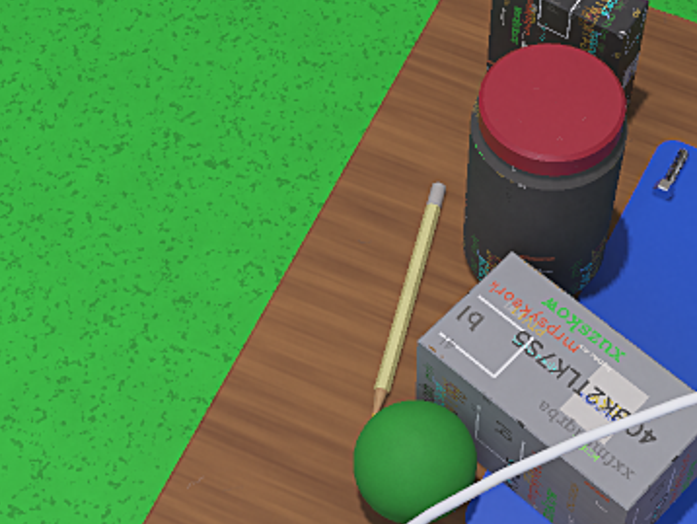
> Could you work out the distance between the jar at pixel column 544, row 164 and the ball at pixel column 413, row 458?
about 14.2 centimeters
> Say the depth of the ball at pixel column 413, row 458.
about 76.8 centimeters
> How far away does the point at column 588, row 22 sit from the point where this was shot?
about 85.6 centimeters
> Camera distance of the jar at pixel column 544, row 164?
about 76.7 centimeters
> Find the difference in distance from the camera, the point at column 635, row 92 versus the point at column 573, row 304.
about 15.1 centimeters
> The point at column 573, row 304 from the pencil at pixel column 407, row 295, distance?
about 10.7 centimeters
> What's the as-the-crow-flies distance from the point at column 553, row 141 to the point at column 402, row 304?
about 13.8 centimeters
